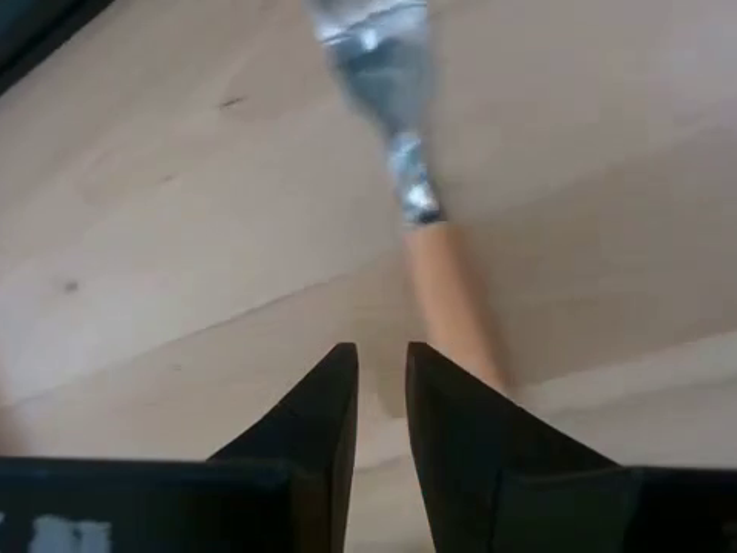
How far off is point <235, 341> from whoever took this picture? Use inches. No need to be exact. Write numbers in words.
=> Six inches
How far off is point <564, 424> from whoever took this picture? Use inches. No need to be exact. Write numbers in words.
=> Five inches
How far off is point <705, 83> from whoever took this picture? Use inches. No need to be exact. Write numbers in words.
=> Four inches
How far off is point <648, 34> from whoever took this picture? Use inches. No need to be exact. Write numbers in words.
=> Four inches
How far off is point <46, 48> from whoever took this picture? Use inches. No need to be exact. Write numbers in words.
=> Five inches
